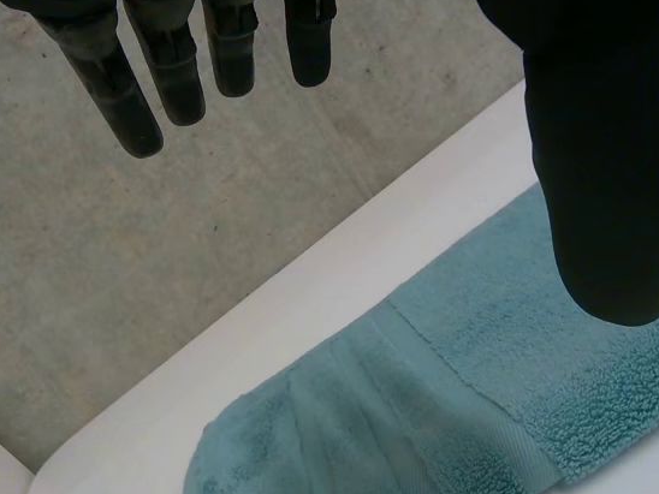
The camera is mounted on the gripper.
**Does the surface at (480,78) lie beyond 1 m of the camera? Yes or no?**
No

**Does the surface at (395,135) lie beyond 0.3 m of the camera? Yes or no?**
Yes

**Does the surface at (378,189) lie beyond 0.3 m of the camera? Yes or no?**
Yes

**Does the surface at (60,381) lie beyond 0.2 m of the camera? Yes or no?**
Yes

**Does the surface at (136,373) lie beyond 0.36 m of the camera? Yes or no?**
Yes

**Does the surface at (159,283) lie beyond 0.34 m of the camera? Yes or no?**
Yes

